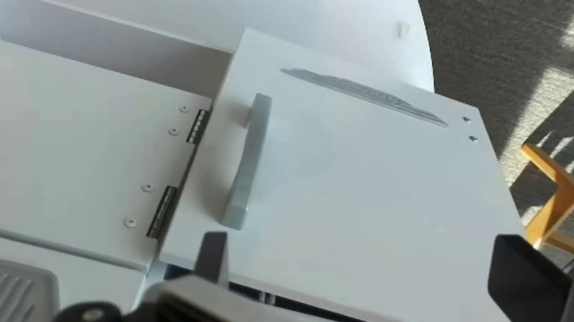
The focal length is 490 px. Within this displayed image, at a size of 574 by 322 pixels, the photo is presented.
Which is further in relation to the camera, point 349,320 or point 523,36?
point 523,36

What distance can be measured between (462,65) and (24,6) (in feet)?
3.691

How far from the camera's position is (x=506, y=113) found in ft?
4.630

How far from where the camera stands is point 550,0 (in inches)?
48.06

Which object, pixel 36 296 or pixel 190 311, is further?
pixel 36 296

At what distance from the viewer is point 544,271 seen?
134mm

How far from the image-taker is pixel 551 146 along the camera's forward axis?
1456 mm

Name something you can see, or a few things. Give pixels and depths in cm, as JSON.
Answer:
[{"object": "grey handle", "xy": [248, 163], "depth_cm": 29.7}]

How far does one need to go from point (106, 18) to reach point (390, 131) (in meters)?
0.298

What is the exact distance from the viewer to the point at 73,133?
13.14 inches

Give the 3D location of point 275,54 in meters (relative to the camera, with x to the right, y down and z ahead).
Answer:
(-0.011, -0.100, 0.468)

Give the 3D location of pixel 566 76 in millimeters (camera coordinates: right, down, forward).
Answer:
(725, -220, 1329)

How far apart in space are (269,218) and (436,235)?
0.410ft

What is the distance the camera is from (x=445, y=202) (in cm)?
38.3

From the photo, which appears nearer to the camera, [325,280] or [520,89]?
[325,280]

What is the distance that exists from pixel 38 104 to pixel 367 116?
264mm

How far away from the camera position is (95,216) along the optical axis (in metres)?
0.284

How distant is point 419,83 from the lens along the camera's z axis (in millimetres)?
576
